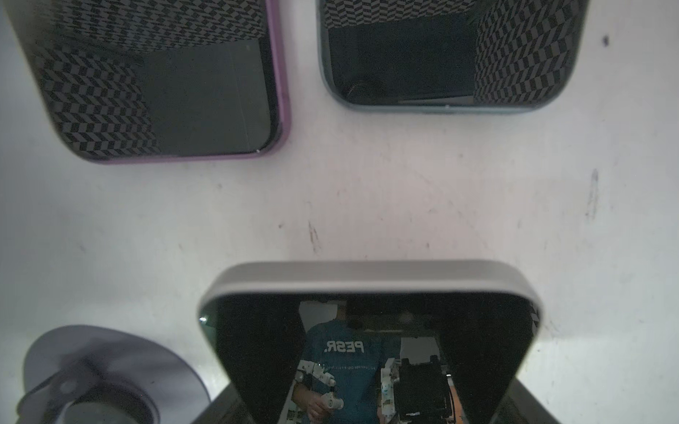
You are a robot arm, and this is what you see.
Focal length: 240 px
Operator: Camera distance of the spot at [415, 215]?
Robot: 84 millimeters
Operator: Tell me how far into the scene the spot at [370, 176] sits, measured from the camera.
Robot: 82 millimeters
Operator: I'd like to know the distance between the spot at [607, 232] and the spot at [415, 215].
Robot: 69 millimeters
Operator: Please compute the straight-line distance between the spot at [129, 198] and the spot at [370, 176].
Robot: 86 millimeters
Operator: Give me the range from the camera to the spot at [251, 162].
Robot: 86 millimeters
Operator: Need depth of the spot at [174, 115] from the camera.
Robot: 80 millimeters
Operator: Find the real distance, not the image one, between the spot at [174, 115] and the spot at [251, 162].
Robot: 24 millimeters
